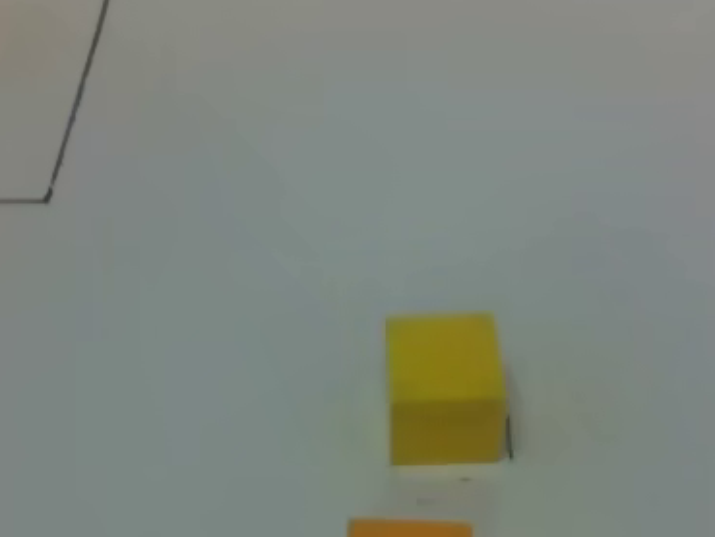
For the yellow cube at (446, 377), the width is 4.1 centimetres.
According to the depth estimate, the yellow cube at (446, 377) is 41.2 centimetres from the camera.
